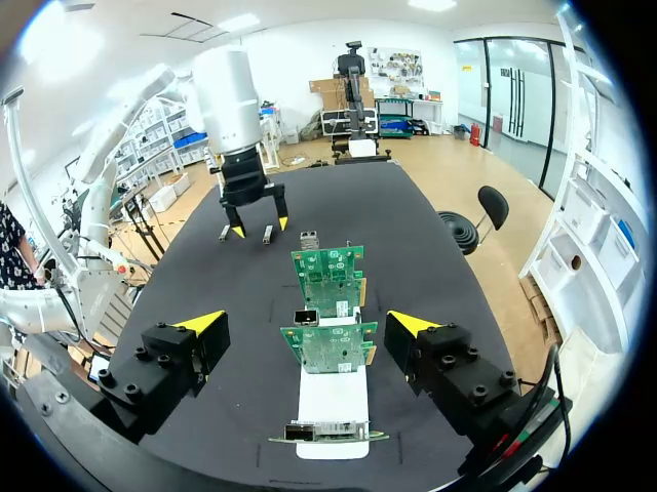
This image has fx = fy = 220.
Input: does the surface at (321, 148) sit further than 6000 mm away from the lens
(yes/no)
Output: no
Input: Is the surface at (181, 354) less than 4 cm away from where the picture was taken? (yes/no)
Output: no
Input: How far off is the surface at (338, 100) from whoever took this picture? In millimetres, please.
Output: Depth: 2712 mm.
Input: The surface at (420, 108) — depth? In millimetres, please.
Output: I'd estimate 3170 mm.
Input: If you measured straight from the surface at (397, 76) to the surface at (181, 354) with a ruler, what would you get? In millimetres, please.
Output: roughly 4302 mm
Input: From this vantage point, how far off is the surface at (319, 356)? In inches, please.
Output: Approximately 6.6 in.
